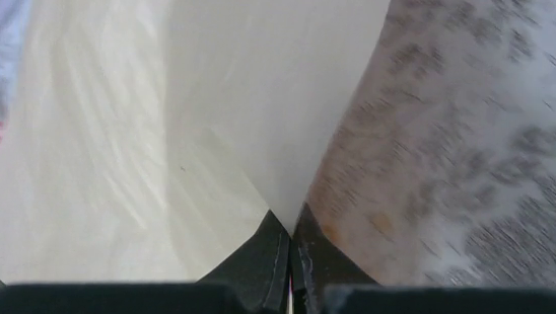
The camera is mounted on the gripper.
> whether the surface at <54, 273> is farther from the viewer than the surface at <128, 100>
yes
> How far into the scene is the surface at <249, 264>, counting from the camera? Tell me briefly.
The surface at <249, 264> sits about 9.0 centimeters away.
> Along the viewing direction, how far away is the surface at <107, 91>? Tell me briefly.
40.3 centimeters.
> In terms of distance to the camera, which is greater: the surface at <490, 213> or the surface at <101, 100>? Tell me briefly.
The surface at <101, 100>, by depth.
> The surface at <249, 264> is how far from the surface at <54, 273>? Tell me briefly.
About 46.6 centimeters.
